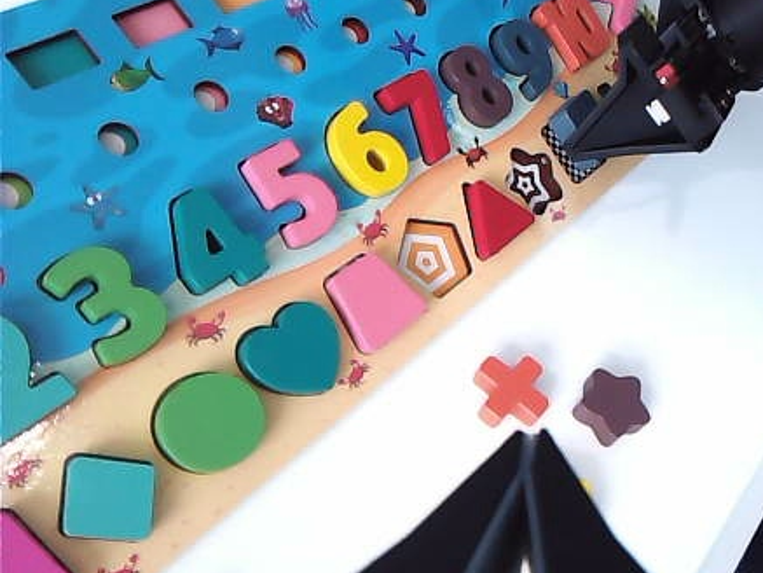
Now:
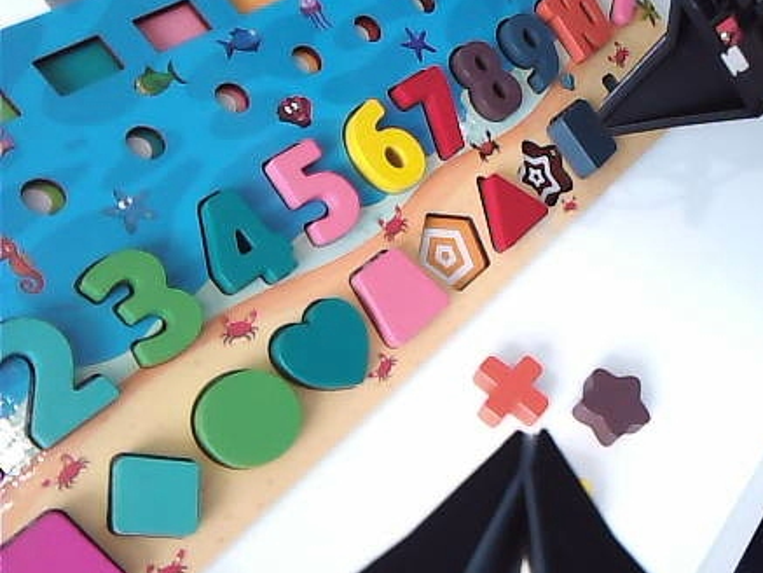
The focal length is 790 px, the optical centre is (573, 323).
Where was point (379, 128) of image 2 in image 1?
[362, 131]
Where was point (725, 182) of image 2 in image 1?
[719, 181]
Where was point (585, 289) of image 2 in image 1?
[577, 289]
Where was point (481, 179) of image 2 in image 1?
[466, 185]
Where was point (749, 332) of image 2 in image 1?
[744, 332]
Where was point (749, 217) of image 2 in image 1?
[744, 216]
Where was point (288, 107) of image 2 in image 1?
[269, 107]
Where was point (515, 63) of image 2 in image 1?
[507, 70]
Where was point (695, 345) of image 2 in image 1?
[689, 345]
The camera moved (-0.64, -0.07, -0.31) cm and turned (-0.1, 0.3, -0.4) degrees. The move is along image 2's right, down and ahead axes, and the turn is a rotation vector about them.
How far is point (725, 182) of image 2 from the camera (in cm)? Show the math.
Match in image 1: (719, 181)
Lens distortion: small
With the camera's turn undone = (719, 181) rotated by (0.1, -0.3, 0.4) degrees = (716, 181)
Disparity in x = 716 - 725 = -9 px, too small to triangulate
Estimated depth ≈ 55.0 cm
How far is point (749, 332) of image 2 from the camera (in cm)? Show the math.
Match in image 1: (744, 332)
Lens distortion: small
With the camera's turn undone = (744, 332) rotated by (0.1, -0.3, 0.4) degrees = (740, 332)
Disparity in x = 740 - 749 = -9 px, too small to triangulate
Estimated depth ≈ 49.8 cm
